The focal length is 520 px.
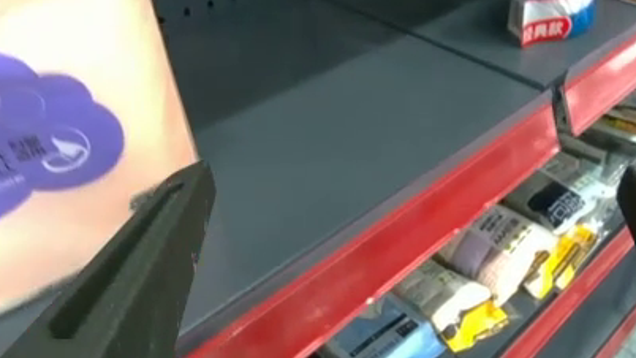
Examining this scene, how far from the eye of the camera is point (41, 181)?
0.24m

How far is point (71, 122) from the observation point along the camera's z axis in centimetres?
23.3

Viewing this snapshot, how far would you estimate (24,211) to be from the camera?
0.24m

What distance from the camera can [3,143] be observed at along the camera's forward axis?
0.737 feet

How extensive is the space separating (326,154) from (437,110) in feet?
0.29

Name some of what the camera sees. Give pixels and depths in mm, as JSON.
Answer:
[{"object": "twin pack", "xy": [2, 135], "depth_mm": 223}]

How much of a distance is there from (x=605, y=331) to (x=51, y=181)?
1.13 m

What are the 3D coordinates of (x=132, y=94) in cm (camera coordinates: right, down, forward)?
(-8.1, -3.7, 24.1)

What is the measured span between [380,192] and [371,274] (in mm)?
47

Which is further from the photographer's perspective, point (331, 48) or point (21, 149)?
point (331, 48)

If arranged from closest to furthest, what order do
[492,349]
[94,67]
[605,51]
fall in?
[94,67] → [605,51] → [492,349]

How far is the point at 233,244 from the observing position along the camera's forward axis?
28.0 cm

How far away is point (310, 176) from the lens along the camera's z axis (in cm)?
31.7

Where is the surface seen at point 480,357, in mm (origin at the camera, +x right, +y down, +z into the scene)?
(214, 236, 657)

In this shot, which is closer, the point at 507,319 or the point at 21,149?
the point at 21,149

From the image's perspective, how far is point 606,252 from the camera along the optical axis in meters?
0.75

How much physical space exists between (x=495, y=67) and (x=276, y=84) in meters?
0.17

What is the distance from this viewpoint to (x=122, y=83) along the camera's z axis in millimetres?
236
